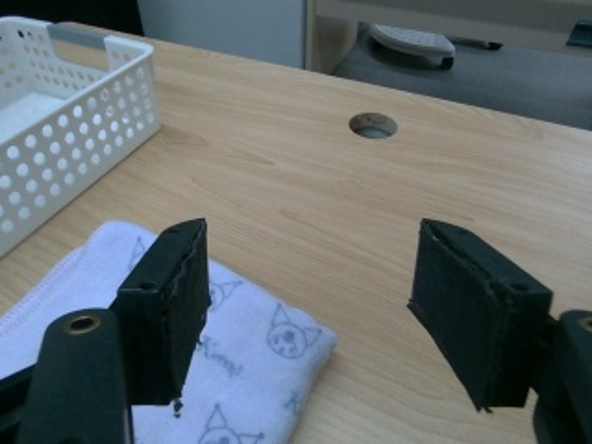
the point at column 274, row 39 observed depth - 1.48 m
the point at column 407, row 165 z-depth - 0.37 m
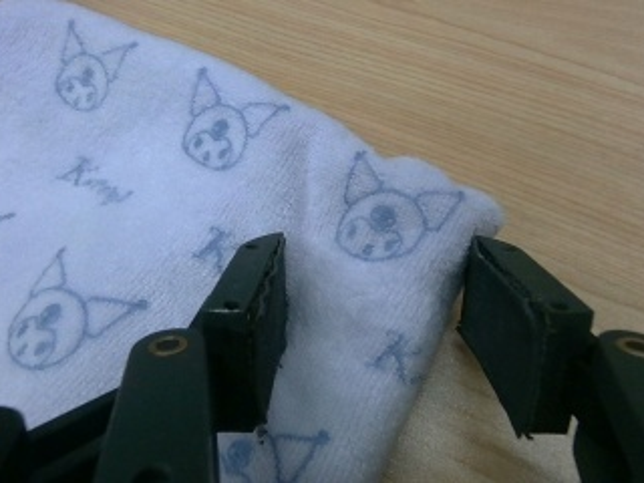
the point at column 488, row 250 observed depth - 0.08 m
the point at column 385, row 409 z-depth - 0.08 m
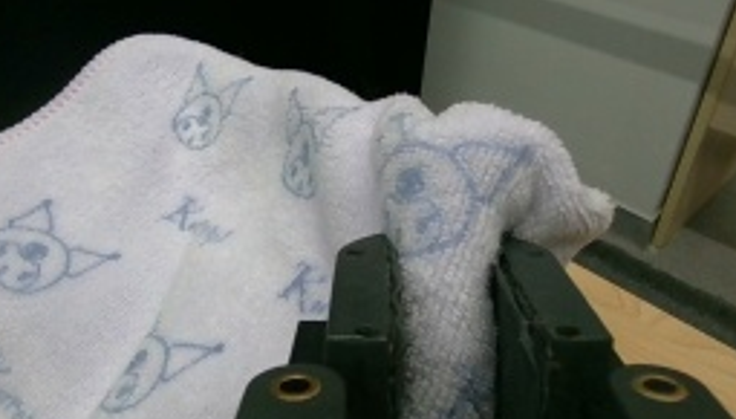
the point at column 160, row 218 observed depth - 0.16 m
the point at column 671, row 356 z-depth - 0.41 m
